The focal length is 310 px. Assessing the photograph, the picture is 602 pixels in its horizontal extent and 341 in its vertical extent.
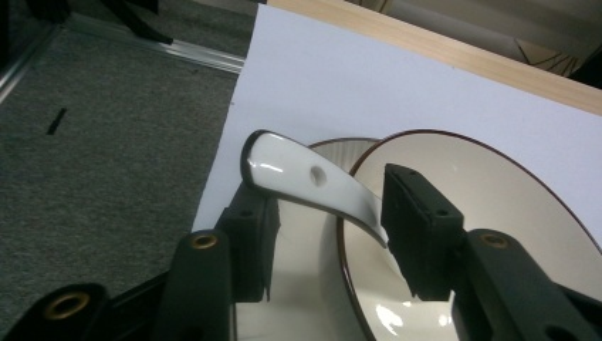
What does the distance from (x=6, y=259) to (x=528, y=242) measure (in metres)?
0.954

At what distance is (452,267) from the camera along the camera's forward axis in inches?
2.97

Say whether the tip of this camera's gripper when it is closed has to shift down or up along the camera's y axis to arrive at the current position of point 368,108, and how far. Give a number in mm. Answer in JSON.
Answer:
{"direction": "up", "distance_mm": 56}

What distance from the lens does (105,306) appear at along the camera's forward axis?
5.7cm

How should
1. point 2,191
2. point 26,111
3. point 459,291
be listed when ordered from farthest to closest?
point 26,111 → point 2,191 → point 459,291

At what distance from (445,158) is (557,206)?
52 mm

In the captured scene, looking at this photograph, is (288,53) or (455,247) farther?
(288,53)

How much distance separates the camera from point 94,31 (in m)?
1.085

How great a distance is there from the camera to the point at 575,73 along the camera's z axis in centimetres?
123.2

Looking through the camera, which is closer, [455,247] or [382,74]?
[455,247]

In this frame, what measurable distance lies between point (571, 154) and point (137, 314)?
375mm

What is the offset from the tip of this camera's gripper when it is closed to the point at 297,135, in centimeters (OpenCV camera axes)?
(-1.2, -3.1, 9.8)

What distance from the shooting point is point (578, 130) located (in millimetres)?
319

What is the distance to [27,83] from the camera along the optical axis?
0.923 meters

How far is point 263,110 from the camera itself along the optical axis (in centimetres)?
21.6

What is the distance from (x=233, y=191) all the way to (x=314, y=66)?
0.433ft

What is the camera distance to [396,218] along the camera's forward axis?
90mm

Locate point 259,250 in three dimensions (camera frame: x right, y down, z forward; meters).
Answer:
(-0.010, 0.020, 0.075)

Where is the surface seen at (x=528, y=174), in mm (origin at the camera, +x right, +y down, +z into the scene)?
(106, 2, 142)

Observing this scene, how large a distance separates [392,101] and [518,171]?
0.130 meters

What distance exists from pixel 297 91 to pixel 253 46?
0.185 ft

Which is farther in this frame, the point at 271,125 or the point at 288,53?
the point at 288,53

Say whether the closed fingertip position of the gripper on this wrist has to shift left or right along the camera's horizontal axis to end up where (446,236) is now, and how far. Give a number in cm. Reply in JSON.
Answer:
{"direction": "right", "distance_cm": 2.5}

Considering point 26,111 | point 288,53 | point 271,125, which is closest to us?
point 271,125

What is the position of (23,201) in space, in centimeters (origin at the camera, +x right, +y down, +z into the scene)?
(-68.6, 7.6, 75.4)

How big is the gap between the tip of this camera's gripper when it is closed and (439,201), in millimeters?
43

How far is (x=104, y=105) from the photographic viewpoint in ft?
3.120
